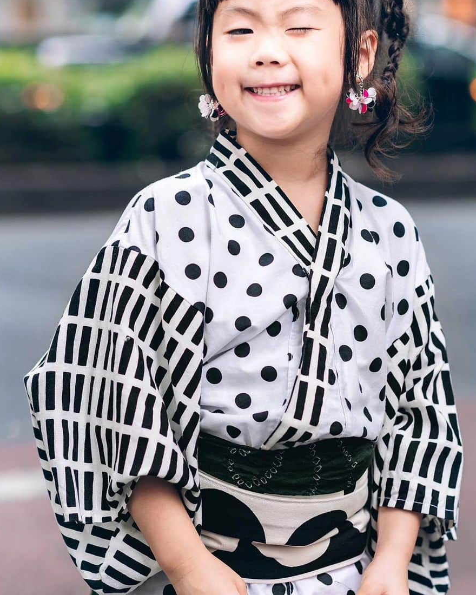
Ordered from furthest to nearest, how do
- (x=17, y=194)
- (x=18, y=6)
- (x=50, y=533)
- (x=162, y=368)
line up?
(x=18, y=6), (x=17, y=194), (x=50, y=533), (x=162, y=368)

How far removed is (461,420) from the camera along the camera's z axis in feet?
15.3

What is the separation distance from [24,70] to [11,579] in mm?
7458

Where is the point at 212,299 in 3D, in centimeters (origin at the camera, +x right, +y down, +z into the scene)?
(-4, 0, 150)

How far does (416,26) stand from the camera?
6.30ft

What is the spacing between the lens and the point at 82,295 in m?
1.52

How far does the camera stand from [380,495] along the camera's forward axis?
166 centimetres

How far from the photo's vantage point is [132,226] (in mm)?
1523

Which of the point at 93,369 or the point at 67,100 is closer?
the point at 93,369

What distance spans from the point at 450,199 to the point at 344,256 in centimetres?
936

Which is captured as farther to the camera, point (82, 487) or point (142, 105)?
point (142, 105)

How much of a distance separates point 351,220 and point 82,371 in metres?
0.46

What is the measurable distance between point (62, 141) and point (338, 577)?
29.7 feet

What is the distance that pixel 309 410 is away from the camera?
1493 mm

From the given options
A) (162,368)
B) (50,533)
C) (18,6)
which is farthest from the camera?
(18,6)

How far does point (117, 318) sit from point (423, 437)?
0.52 m

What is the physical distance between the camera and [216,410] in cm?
150

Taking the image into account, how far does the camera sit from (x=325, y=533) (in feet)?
5.21

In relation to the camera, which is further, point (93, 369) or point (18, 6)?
point (18, 6)

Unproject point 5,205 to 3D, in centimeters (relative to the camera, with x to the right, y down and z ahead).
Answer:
(-201, -79, 945)

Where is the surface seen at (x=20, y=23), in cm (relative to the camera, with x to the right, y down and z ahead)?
(-429, -541, 2157)

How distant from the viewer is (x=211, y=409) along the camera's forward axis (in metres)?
1.50

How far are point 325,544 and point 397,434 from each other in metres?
0.20
